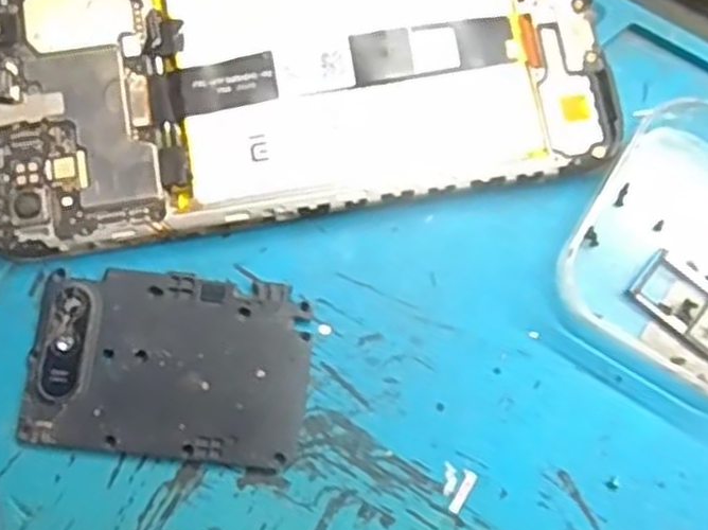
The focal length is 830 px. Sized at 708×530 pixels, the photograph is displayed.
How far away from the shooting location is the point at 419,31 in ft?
0.690

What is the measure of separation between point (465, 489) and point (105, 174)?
4.63 inches

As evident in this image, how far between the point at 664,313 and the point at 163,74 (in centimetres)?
14.1

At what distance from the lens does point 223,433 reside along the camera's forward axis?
20.0cm

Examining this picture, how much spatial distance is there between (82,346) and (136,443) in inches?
1.07

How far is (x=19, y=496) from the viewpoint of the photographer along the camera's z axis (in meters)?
0.197

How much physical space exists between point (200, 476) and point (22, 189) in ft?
0.275

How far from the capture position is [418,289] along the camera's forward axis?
21.3 cm

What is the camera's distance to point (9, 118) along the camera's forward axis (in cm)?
20.6

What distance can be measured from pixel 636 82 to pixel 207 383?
13.9 cm

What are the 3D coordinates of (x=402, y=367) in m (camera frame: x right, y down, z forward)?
(0.012, 0.025, 0.208)

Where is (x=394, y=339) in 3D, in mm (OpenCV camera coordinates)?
(10, 19, 210)

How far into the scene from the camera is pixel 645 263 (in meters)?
0.213

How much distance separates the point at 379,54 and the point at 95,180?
7.8 cm

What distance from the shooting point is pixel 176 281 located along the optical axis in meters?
0.207

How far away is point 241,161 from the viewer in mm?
206

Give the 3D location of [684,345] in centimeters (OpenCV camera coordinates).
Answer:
(8.3, 2.0, 21.1)

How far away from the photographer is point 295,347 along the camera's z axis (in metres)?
0.206
